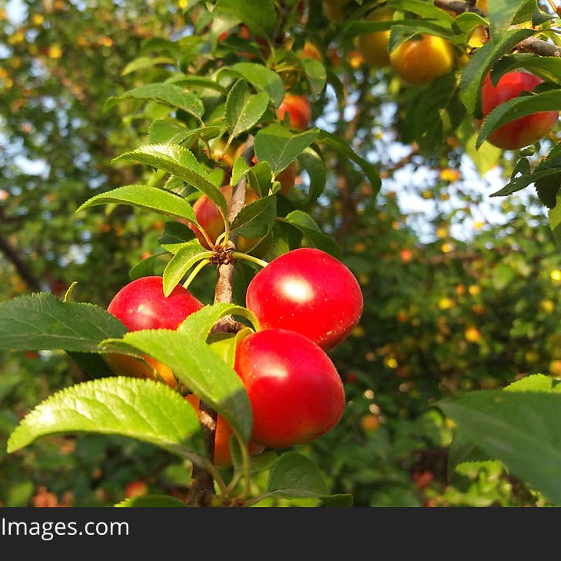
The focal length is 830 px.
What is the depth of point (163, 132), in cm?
29.0
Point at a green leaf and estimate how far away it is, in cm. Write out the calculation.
Position in the image: (117, 416)
Opposite edges: (30, 412), (197, 419)
Size in the image = √((197 - 30)² + (419 - 412)²) = 167 px
Actual size ≈ 3.8 cm
Distance from the camera = focal length · actual size / size in the image = 830 · 3.8 / 167 = 18.9 cm
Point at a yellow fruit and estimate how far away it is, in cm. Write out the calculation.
Position in the image: (423, 59)
Opposite edges: (392, 65), (453, 53)
Size in the image = √((453 - 392)² + (65 - 53)²) = 62 px
Actual size ≈ 2.7 cm
Distance from the camera = focal length · actual size / size in the image = 830 · 2.7 / 62 = 36.1 cm
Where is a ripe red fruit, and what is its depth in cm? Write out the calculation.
Position in the image: (307, 297)
Opposite edges: (250, 283), (362, 310)
Size in the image = √((362 - 250)² + (310 - 283)²) = 115 px
Actual size ≈ 3.2 cm
Distance from the camera = focal length · actual size / size in the image = 830 · 3.2 / 115 = 23.1 cm
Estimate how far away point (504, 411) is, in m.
0.170
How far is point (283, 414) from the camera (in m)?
0.202
